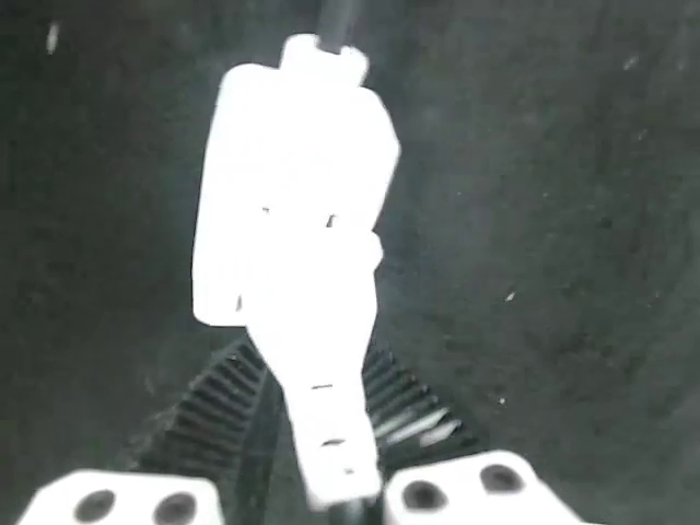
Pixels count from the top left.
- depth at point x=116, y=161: 0.11 m
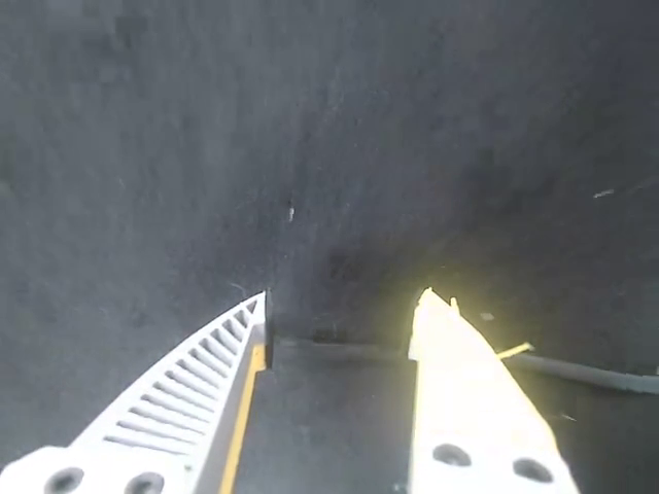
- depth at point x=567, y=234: 0.15 m
